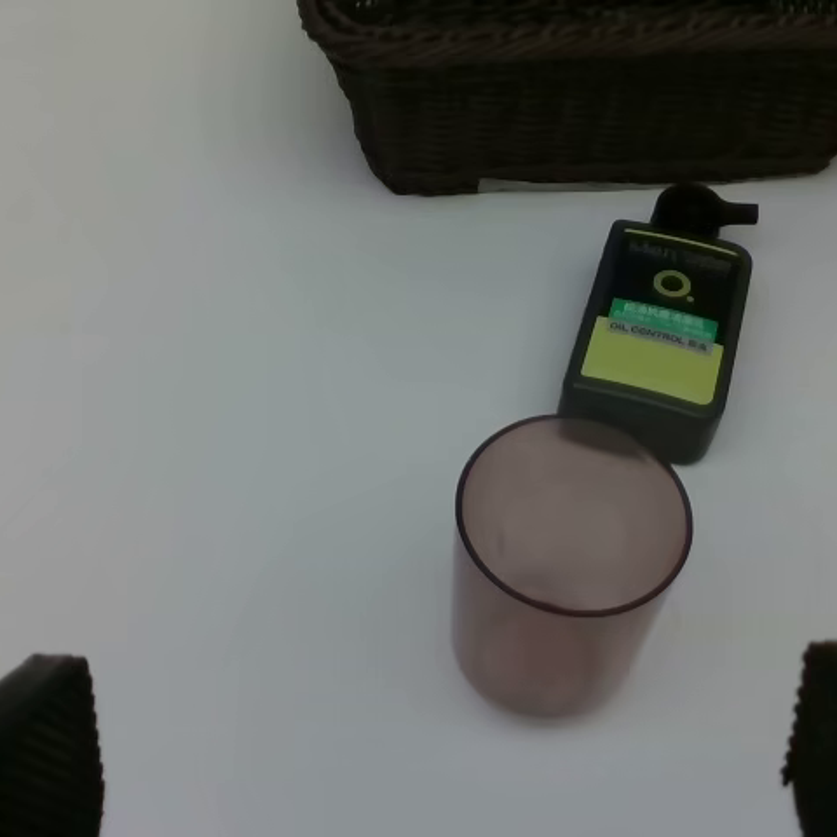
(1) Which half of the picture would contain the cup, right or left, after a flip that keeps the top and bottom edges where they are?
Solution: left
(2) If the camera swivels sideways, in which direction, right or left, is the cup lost before it is ever centred?
Solution: left
